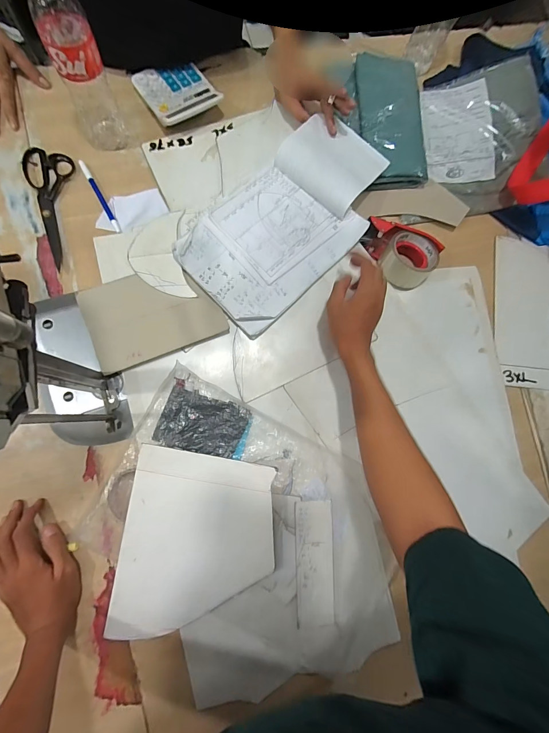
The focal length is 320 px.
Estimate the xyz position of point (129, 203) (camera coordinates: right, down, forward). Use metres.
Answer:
(-0.255, -0.286, 0.565)

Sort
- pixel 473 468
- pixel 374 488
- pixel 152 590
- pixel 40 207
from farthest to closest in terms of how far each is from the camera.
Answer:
pixel 473 468 > pixel 40 207 > pixel 152 590 > pixel 374 488

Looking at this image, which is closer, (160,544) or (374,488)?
(374,488)

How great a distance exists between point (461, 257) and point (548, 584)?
62.0 centimetres

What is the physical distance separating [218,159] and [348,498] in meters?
0.649

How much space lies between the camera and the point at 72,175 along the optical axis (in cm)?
55.7

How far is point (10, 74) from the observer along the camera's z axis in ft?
1.797

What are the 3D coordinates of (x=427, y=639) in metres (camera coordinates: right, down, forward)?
(0.125, 0.222, 0.261)

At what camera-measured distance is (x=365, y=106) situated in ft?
2.041

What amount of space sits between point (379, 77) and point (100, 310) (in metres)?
0.689

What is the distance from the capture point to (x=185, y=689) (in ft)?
1.575

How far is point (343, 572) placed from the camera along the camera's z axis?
524 mm

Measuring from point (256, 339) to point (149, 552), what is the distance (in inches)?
14.46

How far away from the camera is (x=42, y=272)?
1.758ft

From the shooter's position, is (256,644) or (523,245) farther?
(523,245)

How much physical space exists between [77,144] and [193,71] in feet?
0.823

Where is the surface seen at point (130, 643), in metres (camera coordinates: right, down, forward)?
(-0.214, 0.413, 0.480)

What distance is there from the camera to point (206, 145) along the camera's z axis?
1.959ft

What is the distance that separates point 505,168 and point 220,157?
56.8cm

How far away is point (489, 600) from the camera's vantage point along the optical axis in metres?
0.282

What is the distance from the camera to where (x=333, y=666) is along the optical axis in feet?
1.663

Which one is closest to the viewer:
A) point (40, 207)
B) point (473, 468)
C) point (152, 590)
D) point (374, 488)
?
point (374, 488)
